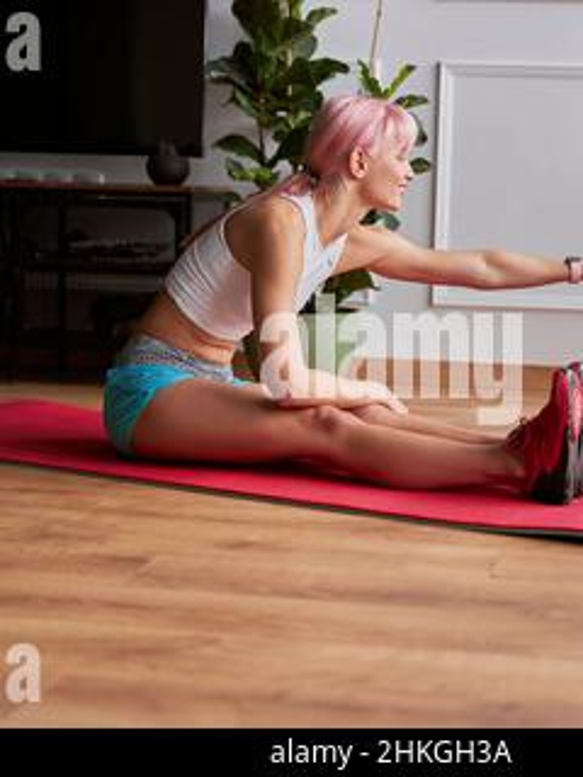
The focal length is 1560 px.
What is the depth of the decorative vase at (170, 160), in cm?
453.9
